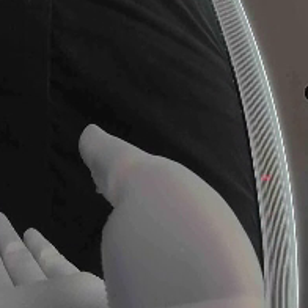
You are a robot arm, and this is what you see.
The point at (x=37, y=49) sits 62.1 cm from the camera.
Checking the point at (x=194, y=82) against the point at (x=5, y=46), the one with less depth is the point at (x=5, y=46).
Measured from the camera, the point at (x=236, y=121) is 147.1 cm away.
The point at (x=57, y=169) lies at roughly 59.6 cm from the camera.
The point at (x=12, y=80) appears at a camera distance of 54.5 cm.
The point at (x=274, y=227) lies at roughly 131.8 cm from the camera.
